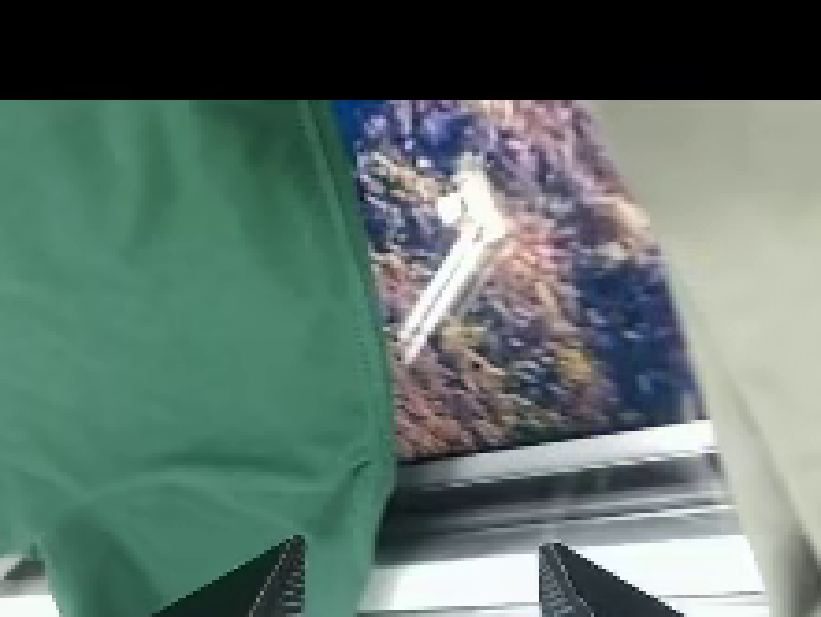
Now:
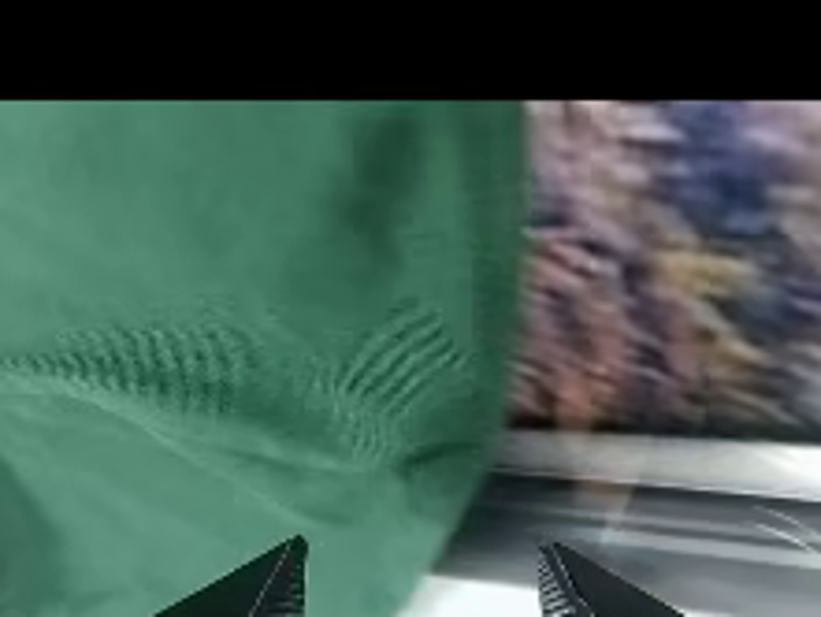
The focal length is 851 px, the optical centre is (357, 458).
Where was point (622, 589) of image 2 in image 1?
on the gripper
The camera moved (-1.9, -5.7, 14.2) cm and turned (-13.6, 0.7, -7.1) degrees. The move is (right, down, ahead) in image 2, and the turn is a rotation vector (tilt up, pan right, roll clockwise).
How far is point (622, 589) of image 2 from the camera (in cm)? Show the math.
Match in image 1: it moves with the camera, so can't triangulate
Depth ~ 14.5 cm
